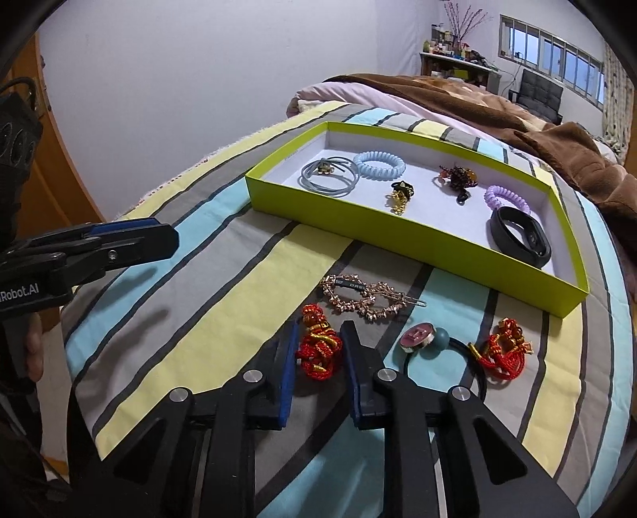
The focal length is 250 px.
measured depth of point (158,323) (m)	0.14
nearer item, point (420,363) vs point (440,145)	point (420,363)
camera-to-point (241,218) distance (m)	0.20
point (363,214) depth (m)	0.15
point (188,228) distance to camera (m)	0.20
